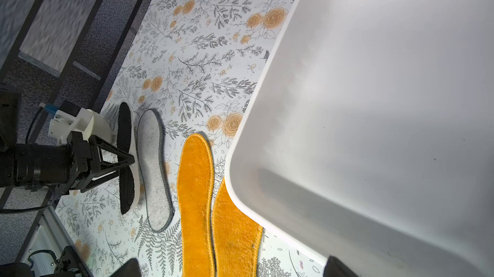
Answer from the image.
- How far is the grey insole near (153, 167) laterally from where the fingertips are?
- 15.6 centimetres to the left
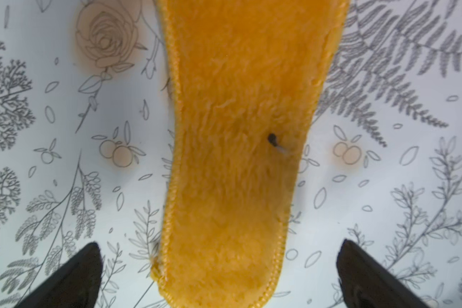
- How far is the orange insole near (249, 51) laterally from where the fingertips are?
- 1.3 centimetres to the right
